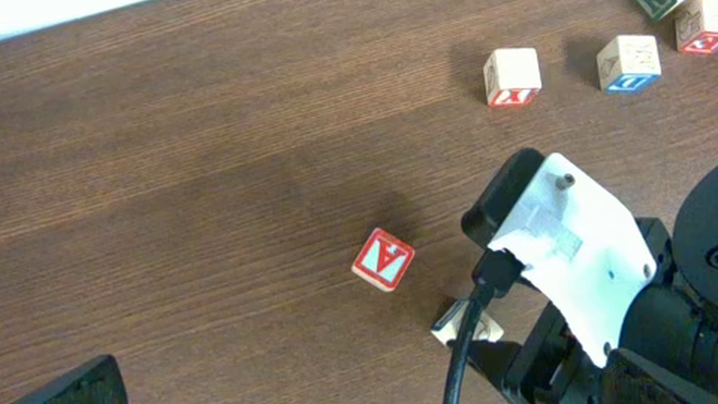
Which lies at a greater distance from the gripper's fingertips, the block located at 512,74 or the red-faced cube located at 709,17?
red-faced cube

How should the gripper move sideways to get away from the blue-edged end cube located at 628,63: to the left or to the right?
left

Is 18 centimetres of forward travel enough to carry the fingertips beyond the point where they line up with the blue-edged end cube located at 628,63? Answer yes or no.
No

